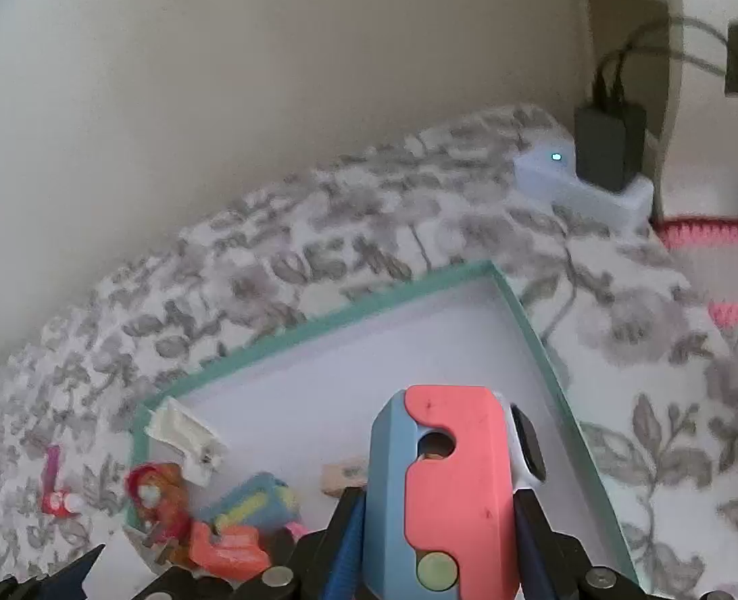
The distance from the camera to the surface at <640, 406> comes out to 7 in.
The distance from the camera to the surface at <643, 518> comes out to 6 in.
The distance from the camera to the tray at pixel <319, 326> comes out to 11 in.
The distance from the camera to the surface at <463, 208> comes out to 14 in.
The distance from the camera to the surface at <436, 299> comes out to 11 in.
